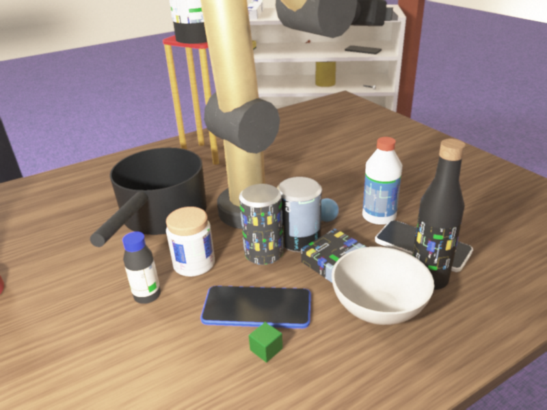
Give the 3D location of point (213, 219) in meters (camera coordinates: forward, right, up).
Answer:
(0.916, -0.114, -0.027)

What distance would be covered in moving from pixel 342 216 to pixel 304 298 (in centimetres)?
23.8

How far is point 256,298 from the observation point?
2.366 ft

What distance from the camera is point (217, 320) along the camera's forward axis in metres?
0.69

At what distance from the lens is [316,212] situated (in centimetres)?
78.8

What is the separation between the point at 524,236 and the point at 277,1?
57.9cm

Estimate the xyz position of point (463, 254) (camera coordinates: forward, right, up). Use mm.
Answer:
(786, 311, -81)

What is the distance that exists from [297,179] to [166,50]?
0.43 m

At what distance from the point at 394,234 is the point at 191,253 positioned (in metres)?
0.35

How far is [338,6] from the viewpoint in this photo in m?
0.75

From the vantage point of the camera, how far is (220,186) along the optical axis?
3.341 feet

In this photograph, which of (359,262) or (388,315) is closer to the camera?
(388,315)

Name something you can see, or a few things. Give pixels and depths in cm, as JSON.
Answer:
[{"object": "ball", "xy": [329, 210], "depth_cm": 86.6}, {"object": "bottle", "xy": [441, 215], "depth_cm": 65.9}, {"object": "cube", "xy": [265, 342], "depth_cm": 62.1}, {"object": "can", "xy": [262, 223], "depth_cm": 74.7}]

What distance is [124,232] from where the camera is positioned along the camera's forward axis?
891 millimetres

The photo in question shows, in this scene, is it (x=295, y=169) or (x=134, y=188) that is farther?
(x=295, y=169)

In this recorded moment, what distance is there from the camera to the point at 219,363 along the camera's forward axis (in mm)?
634

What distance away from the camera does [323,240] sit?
799mm
